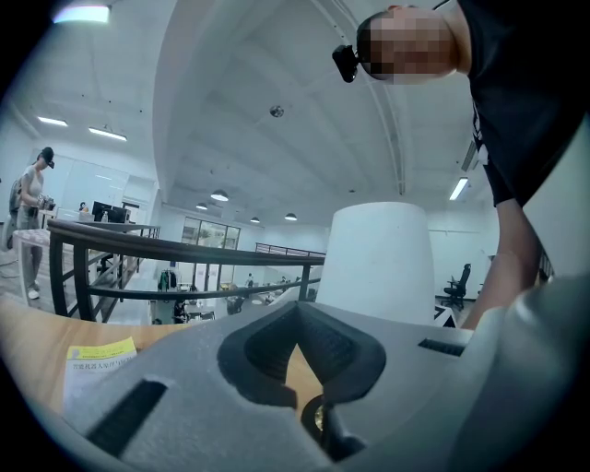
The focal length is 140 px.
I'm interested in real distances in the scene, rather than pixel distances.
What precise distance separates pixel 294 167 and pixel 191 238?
19.830 feet

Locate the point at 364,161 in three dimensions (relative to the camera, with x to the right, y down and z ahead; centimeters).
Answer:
(183.0, -191.1, 318.2)

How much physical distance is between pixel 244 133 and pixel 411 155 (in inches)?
148.93

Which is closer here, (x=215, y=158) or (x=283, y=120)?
(x=283, y=120)

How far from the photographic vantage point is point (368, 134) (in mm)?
2288

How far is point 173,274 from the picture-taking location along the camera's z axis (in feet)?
17.072

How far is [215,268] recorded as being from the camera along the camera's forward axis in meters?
7.251

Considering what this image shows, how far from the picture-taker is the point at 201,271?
674.6 cm

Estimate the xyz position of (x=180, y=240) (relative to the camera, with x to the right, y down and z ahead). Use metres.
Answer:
(-5.553, 0.279, 5.620)

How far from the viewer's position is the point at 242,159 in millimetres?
3726

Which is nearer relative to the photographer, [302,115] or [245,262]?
[245,262]

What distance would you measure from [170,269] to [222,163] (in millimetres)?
5605

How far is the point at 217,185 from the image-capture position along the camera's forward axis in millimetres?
5311

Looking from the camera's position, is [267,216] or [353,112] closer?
[353,112]

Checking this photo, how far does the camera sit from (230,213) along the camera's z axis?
625.9 cm

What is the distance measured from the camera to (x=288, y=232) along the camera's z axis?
668.1 centimetres

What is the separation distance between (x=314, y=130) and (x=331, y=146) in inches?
23.38

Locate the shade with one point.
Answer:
[381, 259]
